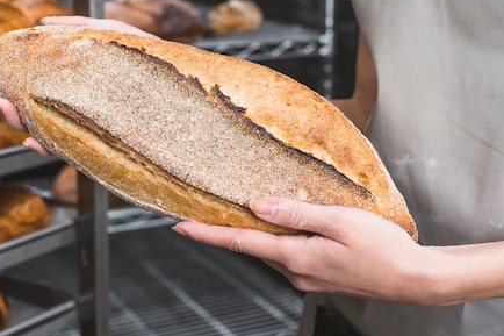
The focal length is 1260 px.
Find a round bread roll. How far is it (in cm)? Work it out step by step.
Pixel: (235, 16)
Endpoints: (208, 21), (260, 12)
Apparent size = sqrt((260 - 208)**2 + (21 - 12)**2) = 53 px
True size ~ 8.4 cm
Depth = focal length * true size / apparent size = 1260 * 8.4 / 53 = 199.7 cm
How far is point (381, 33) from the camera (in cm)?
114.3
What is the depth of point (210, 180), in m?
1.05
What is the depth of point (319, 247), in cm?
97.6
